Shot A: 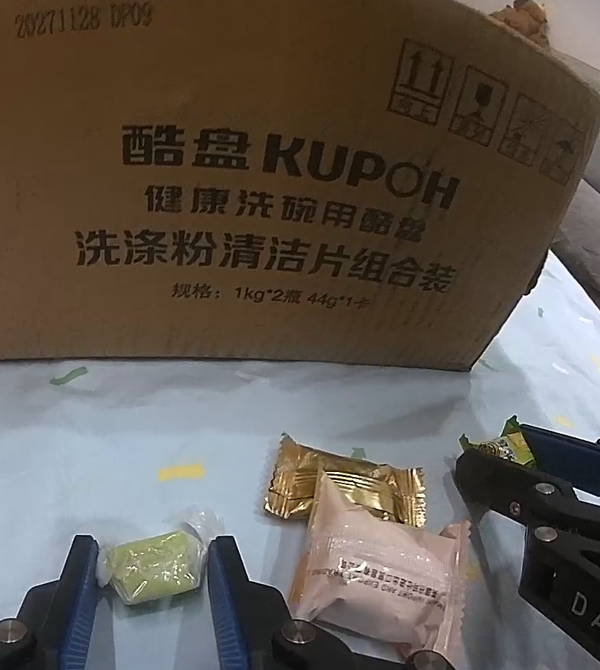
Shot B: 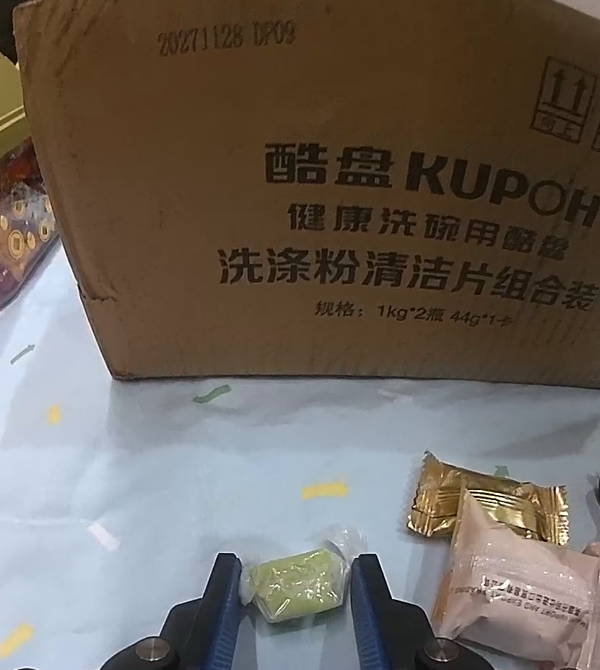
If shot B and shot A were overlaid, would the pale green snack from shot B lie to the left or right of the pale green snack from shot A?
right
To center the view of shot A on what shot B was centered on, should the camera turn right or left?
left
